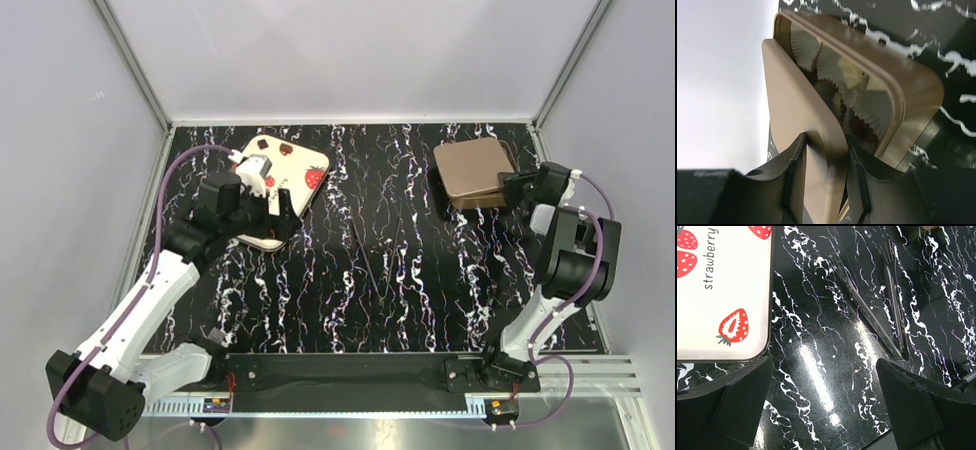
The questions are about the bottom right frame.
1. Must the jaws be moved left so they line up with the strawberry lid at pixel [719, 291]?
Yes.
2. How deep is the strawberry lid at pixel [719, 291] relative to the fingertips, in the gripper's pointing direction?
17.8 cm along the approach axis.
